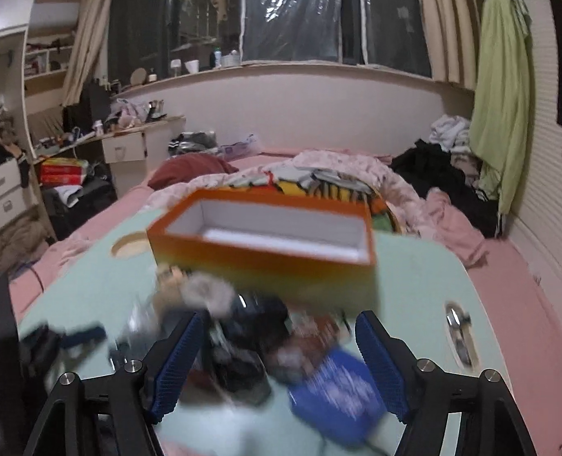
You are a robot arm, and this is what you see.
I'd like the distance from the camera to point (315, 71). [centimeters] No need to be exact. Answer: about 122 cm
For this image, determine the depth of the cluttered desk at (123, 142). [centimeters] No need to be exact. Answer: about 122 cm
I'm wondering how far point (219, 276) is from the orange box at (267, 252). [centimeters] No need to be exact. Answer: about 6 cm
What's the spatial distance between the pink quilt at (364, 167) and the blue tin at (340, 394) (centimeters)? No need to be exact. Answer: about 73 cm
Determine whether the blue tin at (340, 394) or the pink quilt at (364, 167) is closer to the camera. Answer: the blue tin
What's the as-the-crow-flies distance from the cluttered desk at (123, 142) to point (315, 71) (centimeters)? No need to be exact. Answer: about 118 cm
the camera and the orange box at (267, 252) more than 30 cm apart? Answer yes or no. Answer: no
